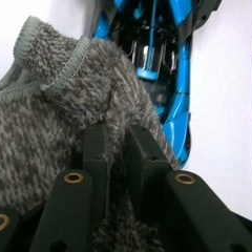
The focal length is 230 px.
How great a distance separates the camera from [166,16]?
14.4cm

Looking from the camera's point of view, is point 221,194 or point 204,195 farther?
point 221,194

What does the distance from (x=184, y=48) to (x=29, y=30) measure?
0.311 ft

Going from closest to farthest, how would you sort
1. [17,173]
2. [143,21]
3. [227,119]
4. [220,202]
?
[220,202]
[17,173]
[143,21]
[227,119]

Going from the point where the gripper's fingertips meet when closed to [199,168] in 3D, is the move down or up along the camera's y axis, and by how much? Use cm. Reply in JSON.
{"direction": "down", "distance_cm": 2.1}

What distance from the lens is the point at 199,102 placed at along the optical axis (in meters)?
0.17

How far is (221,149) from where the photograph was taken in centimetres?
16.4

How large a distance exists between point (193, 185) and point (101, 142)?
1.30 inches

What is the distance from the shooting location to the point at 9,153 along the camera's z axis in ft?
0.29

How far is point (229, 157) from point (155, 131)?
0.09 metres

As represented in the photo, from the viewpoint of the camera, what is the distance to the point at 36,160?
3.59 inches

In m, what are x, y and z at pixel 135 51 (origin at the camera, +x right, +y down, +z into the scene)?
(0.006, -0.044, 0.137)

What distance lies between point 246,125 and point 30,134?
14.9 cm

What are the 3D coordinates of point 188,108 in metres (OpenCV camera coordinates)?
(0.036, -0.010, 0.140)

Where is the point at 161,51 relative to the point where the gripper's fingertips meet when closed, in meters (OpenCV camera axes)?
(0.026, -0.051, 0.027)

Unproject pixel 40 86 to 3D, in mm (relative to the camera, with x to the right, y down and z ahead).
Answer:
(-36, -17, 92)

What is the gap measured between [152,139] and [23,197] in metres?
0.06

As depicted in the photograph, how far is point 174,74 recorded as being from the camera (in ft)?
0.46

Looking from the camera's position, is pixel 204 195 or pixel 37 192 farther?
pixel 37 192

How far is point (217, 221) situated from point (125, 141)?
45 millimetres

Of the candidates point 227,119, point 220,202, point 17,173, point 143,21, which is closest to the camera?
point 220,202

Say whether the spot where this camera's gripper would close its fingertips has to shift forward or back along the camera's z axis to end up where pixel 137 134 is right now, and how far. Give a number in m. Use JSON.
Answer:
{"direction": "back", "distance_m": 0.025}

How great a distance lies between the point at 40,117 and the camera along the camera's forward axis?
9.5 centimetres

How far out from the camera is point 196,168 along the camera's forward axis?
155 millimetres

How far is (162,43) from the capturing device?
0.14 metres

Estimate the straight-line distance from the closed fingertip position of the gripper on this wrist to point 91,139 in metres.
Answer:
0.03
